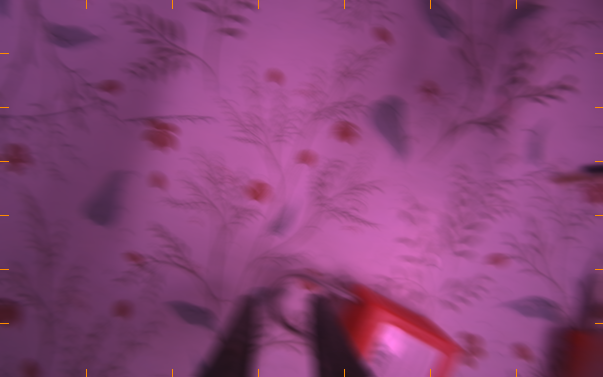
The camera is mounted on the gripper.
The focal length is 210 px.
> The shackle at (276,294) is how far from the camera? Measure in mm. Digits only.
116
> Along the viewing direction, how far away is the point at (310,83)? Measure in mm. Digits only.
115
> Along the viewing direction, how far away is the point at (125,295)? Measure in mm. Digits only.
117
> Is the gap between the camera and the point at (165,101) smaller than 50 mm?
No.
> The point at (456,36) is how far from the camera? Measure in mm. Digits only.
114
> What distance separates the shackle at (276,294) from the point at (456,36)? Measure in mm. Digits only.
163
